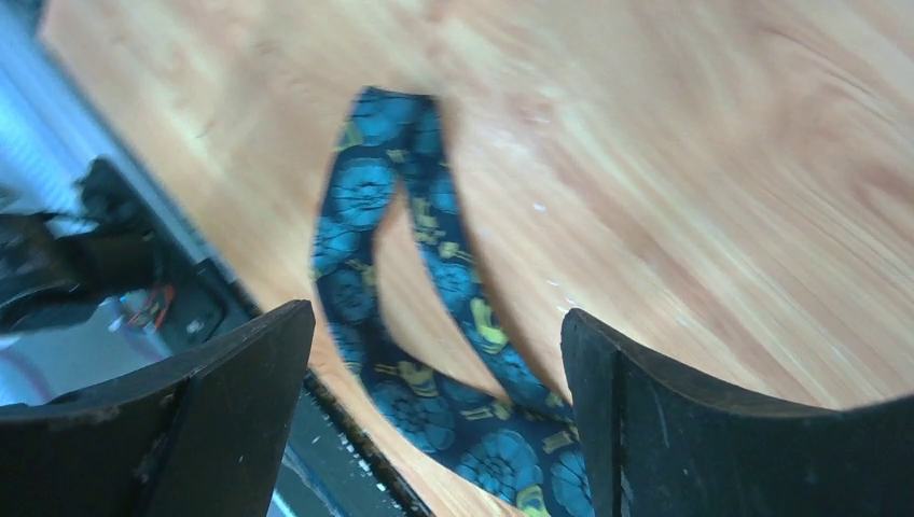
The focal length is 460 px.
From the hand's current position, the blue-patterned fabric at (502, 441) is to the right.
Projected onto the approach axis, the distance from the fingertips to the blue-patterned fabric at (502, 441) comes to 17 mm.
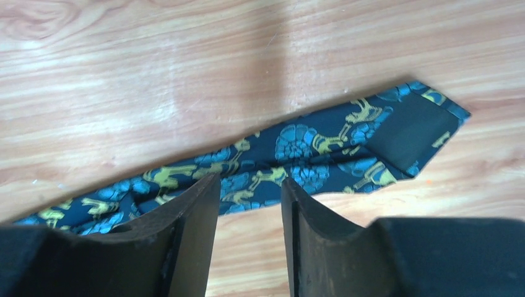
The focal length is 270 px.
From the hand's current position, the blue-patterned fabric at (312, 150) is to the right.
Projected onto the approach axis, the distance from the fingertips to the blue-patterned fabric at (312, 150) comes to 39 mm.
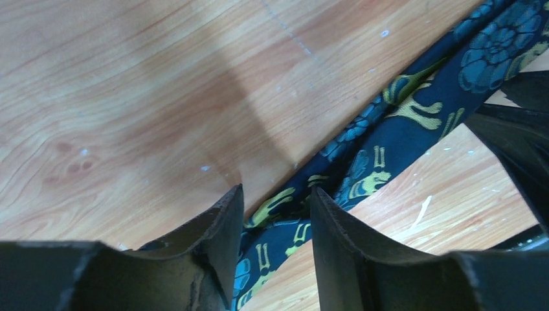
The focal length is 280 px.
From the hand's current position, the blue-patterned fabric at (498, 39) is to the right.
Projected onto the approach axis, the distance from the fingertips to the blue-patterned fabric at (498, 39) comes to 40 mm.
